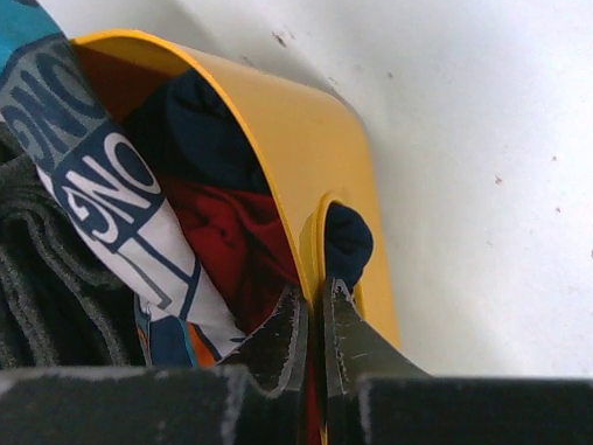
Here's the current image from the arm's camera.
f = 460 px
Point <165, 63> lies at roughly 16 cm from the camera.
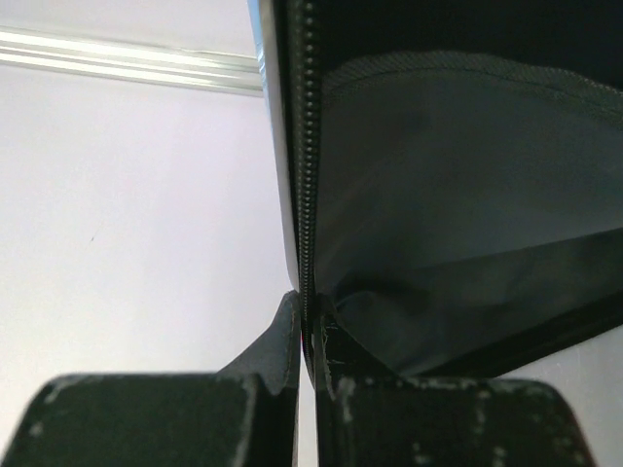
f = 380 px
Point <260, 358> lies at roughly 7 cm from the camera.
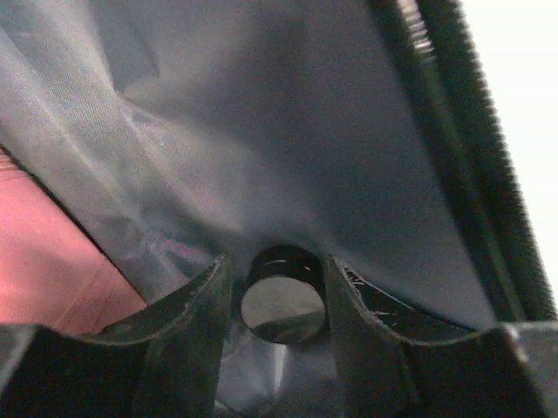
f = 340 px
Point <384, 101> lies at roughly 16 cm from the camera.
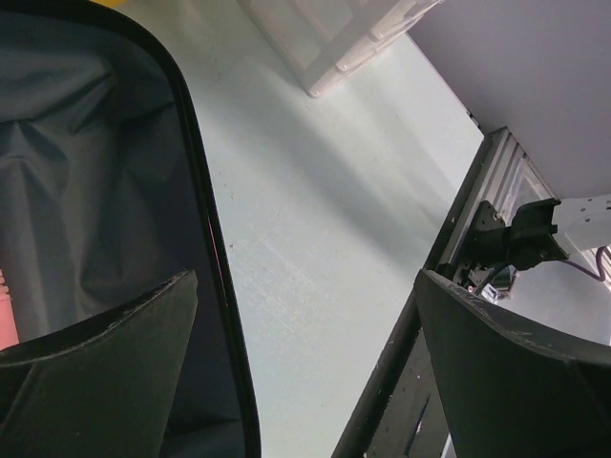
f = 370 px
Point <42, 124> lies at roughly 32 cm from the camera.
